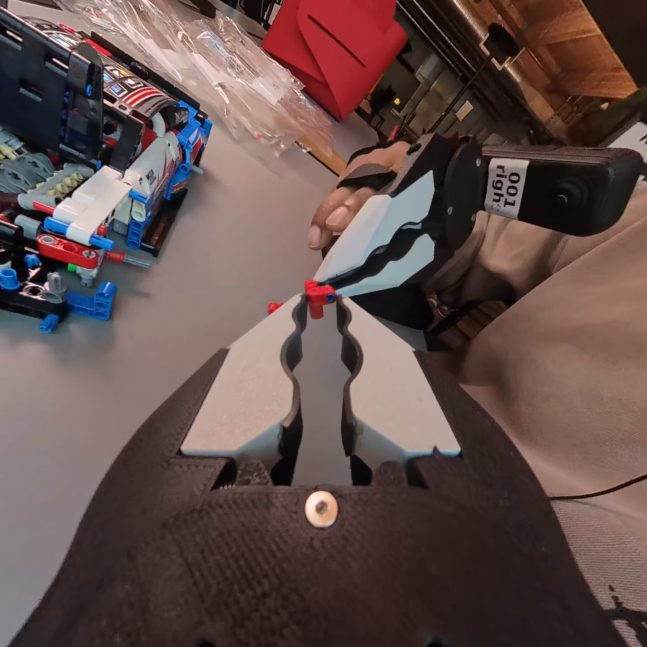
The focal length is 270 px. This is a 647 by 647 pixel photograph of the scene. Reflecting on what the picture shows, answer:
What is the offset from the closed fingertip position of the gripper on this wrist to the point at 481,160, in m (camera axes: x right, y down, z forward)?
(0.114, -0.103, 0.043)

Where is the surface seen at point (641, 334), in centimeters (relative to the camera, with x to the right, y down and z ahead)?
(22.3, 0.7, 19.1)

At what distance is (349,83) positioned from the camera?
77.6cm

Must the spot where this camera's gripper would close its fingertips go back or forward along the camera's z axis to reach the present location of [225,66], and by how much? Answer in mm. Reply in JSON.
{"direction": "forward", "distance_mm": 242}

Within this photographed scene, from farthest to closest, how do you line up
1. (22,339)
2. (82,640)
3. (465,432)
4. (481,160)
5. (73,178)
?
1. (481,160)
2. (73,178)
3. (22,339)
4. (465,432)
5. (82,640)

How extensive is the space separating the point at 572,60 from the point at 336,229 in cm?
681.3

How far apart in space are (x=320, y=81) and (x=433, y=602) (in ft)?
3.397

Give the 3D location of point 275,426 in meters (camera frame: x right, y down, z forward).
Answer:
(-0.012, 0.026, 0.069)

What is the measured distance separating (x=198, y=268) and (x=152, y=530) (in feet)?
0.644

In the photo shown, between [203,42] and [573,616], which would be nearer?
[573,616]

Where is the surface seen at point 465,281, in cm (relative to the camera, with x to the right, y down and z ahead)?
(21.2, -6.3, 40.4)

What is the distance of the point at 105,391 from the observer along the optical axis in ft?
0.436

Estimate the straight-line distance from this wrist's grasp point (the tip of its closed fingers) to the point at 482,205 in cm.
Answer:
16.5

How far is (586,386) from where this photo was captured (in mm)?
196

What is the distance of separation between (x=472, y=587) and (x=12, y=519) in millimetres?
146

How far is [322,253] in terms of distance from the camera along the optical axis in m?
0.337

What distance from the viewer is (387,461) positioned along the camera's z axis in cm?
6.6

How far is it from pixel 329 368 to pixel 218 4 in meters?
1.305

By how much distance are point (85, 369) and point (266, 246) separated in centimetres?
19.3

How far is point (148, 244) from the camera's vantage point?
0.191 metres

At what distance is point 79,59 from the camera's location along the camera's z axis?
0.416 ft

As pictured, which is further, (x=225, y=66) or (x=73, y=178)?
(x=225, y=66)

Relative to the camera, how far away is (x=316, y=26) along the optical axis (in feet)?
2.297

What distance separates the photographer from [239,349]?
3.75 inches

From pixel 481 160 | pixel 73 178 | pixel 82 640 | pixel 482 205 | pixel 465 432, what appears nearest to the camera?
pixel 82 640

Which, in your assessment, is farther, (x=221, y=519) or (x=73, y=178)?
(x=73, y=178)

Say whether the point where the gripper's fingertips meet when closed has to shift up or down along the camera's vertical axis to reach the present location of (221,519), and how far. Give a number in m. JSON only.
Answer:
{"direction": "down", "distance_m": 0.050}
